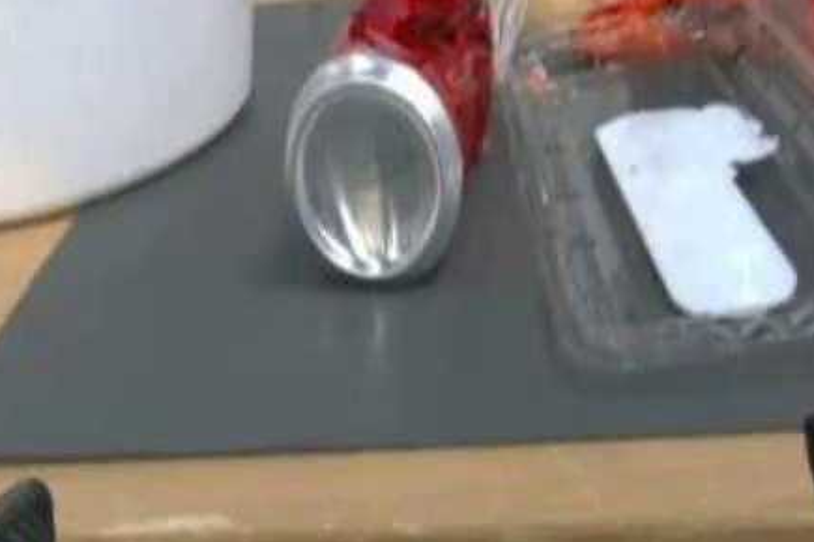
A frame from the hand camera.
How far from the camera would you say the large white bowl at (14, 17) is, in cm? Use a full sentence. The large white bowl at (14, 17) lies at roughly 32.8 cm from the camera.
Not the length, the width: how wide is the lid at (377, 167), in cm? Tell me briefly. The lid at (377, 167) has a width of 5.4 cm.
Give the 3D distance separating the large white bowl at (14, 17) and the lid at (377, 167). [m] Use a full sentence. The Euclidean distance from the large white bowl at (14, 17) to the lid at (377, 167) measures 0.147 m.
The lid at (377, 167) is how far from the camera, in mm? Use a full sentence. Along the camera's viewing axis, the lid at (377, 167) is 277 mm out.
